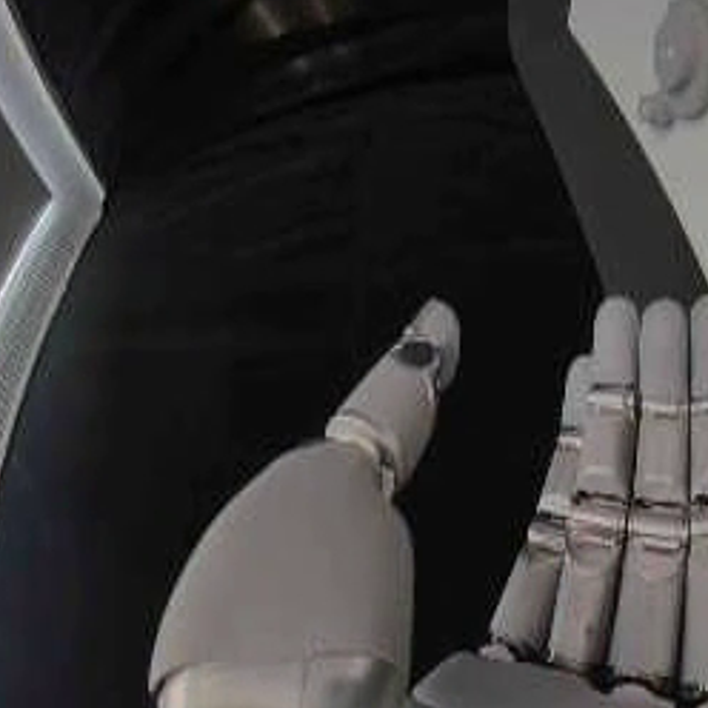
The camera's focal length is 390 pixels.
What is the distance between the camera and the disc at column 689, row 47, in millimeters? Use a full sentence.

Relative to the camera, the disc at column 689, row 47 sits at a depth of 134 millimeters.

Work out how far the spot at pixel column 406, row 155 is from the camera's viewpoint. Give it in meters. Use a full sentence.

The estimated depth of the spot at pixel column 406, row 155 from the camera is 1.196 meters.

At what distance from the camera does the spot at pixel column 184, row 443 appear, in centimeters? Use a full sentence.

From the lens, the spot at pixel column 184, row 443 is about 92.2 centimeters away.

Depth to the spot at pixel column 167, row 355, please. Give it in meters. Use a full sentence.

Along the camera's viewing axis, the spot at pixel column 167, row 355 is 1.091 meters out.

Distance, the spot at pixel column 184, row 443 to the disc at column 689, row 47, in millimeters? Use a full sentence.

Going straight from the spot at pixel column 184, row 443 to the disc at column 689, row 47 covers 1027 millimeters.

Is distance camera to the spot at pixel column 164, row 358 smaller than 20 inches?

no

